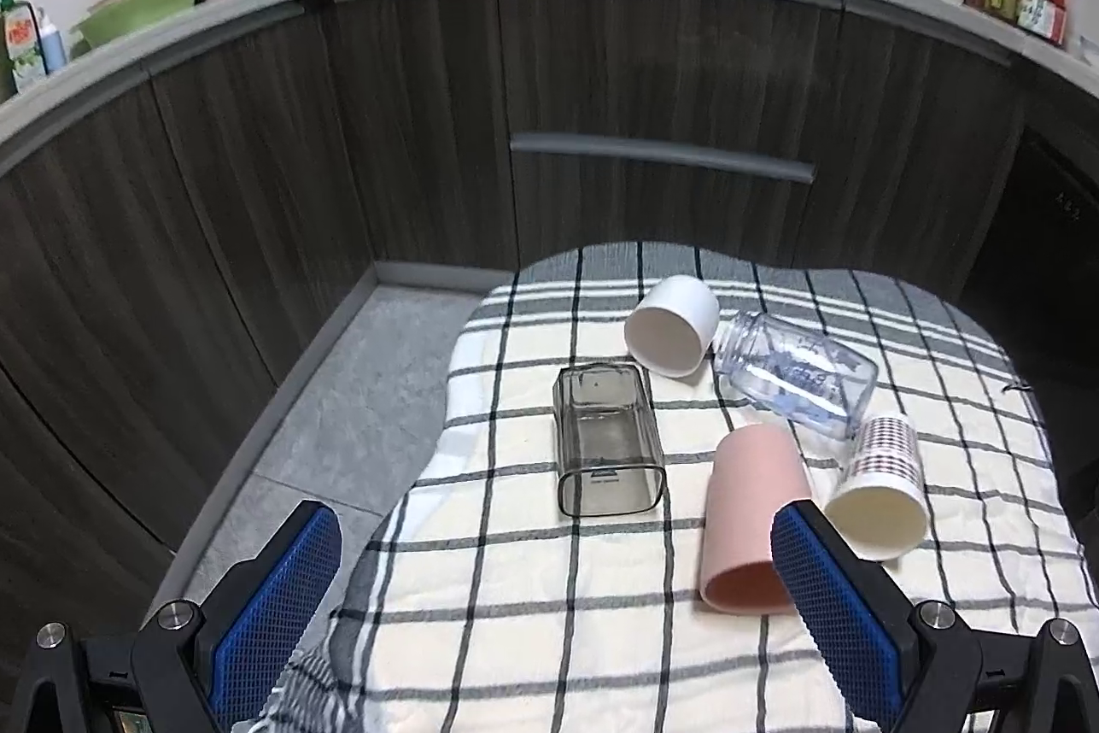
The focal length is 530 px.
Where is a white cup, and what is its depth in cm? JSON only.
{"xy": [674, 325], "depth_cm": 39.5}
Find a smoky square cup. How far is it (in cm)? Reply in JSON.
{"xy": [605, 443], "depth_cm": 38.2}
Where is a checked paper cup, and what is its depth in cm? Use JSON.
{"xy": [880, 501], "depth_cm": 27.3}
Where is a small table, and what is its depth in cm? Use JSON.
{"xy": [563, 674], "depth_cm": 26.2}
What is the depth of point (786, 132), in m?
0.82
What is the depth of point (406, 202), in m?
1.12
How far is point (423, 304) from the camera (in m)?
1.28
